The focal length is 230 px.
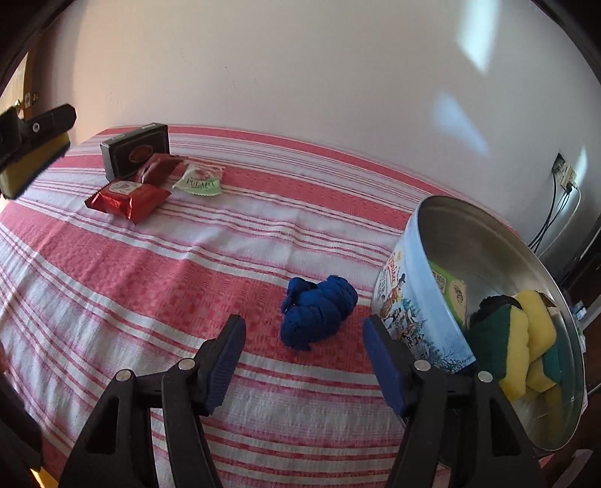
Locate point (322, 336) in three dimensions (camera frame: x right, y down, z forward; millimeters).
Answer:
(11, 44, 127)

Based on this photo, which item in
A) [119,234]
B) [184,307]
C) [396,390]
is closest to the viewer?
[396,390]

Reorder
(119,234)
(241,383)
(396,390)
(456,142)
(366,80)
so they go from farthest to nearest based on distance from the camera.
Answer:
(456,142), (366,80), (119,234), (241,383), (396,390)

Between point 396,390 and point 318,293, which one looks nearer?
point 396,390

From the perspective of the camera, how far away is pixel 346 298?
5.29 inches

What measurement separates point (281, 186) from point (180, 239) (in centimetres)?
13.4

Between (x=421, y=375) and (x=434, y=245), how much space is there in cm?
18.3

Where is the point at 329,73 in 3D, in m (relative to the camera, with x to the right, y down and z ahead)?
(0.048, -0.340, 0.324)

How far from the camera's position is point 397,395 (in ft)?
0.211

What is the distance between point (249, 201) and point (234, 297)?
114 mm

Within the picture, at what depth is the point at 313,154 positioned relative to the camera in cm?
36.2

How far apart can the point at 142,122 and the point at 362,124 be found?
1.662ft

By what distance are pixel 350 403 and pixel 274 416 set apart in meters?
0.043

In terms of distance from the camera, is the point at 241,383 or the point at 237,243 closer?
the point at 241,383

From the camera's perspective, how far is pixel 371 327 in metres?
0.102

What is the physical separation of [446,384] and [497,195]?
64.9cm

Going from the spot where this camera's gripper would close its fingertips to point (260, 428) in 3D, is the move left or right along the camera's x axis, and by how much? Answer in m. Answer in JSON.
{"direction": "left", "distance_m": 0.023}

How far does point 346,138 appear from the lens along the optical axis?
419 mm

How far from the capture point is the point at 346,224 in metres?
0.230

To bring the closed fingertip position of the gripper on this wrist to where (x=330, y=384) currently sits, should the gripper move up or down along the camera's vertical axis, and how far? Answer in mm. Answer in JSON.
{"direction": "down", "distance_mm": 36}

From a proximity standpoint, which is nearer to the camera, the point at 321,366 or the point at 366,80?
the point at 321,366

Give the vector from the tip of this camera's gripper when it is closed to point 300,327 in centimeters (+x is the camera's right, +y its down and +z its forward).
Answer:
(-0.3, 0.0, -0.9)

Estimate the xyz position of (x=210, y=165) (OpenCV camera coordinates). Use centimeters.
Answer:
(-11.0, -11.0, 24.5)

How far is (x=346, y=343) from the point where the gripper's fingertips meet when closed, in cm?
3.3

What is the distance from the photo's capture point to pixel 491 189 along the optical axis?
0.438 metres

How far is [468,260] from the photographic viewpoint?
22.1cm

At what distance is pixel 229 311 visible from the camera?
13.7 centimetres
